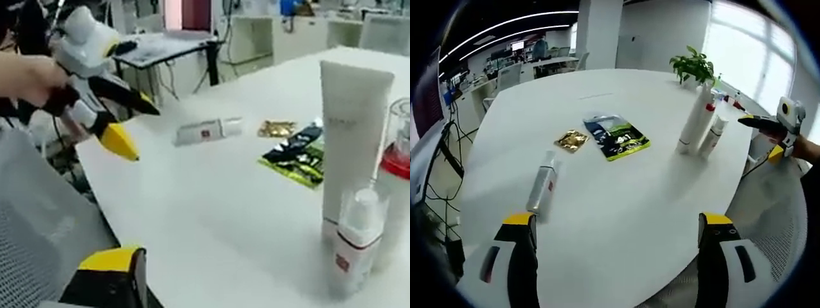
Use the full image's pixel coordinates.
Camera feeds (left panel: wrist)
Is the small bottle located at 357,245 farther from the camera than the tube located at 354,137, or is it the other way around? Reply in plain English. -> I think the tube.
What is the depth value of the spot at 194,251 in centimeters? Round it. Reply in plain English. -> 29cm.
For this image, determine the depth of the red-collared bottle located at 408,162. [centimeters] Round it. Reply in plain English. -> 15cm.
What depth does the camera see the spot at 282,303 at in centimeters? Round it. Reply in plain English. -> Estimated at 22cm.
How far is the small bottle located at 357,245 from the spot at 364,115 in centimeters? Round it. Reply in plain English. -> That's roughly 10cm.
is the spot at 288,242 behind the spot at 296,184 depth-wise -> No.
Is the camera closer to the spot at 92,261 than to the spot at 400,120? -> Yes.
